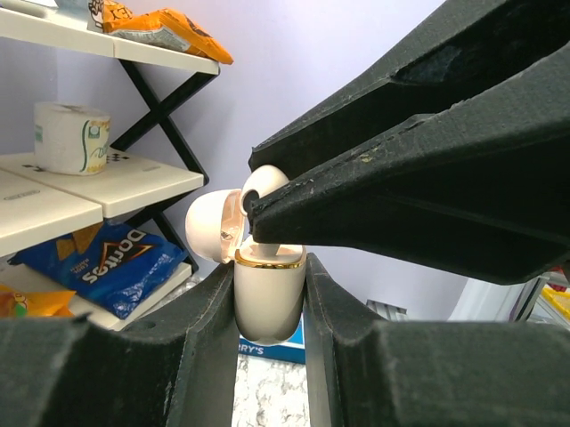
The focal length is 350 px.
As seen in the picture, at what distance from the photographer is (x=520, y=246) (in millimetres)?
94

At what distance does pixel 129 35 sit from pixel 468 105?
555 mm

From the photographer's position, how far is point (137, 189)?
0.526m

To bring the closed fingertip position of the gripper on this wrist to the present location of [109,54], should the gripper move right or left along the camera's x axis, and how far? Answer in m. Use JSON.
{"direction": "left", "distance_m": 0.192}

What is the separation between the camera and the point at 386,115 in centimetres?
9.1

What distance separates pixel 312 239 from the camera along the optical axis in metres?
0.098

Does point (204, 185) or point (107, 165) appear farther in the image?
point (204, 185)

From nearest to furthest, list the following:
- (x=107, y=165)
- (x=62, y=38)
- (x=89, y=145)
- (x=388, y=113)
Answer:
(x=388, y=113)
(x=62, y=38)
(x=89, y=145)
(x=107, y=165)

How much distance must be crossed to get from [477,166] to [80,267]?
0.690 m

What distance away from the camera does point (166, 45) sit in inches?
19.59

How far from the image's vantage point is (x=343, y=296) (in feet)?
0.324

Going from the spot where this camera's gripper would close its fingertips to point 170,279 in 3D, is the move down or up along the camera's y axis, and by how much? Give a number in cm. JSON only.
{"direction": "down", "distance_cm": 10.0}

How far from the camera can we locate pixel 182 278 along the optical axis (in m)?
0.705

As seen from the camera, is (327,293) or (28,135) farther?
(28,135)

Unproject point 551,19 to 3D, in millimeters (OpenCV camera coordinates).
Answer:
(56, -42, 74)

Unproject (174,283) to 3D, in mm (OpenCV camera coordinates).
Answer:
(-221, 128, 679)

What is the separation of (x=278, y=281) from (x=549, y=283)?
1387 mm

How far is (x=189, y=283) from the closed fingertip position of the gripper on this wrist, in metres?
0.621

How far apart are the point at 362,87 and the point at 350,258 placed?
27.86 inches

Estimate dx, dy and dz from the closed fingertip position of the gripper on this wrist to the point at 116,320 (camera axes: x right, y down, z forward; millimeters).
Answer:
(-265, 145, 400)

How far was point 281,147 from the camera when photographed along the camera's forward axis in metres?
0.099

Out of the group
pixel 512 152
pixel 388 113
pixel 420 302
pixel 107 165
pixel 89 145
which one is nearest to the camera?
pixel 512 152

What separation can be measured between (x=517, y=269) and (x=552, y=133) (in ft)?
0.172

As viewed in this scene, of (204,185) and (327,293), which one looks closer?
(327,293)

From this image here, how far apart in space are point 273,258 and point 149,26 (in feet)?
1.632

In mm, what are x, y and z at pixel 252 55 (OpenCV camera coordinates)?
(-66, -308, 658)

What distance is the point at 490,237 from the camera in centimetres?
9.3
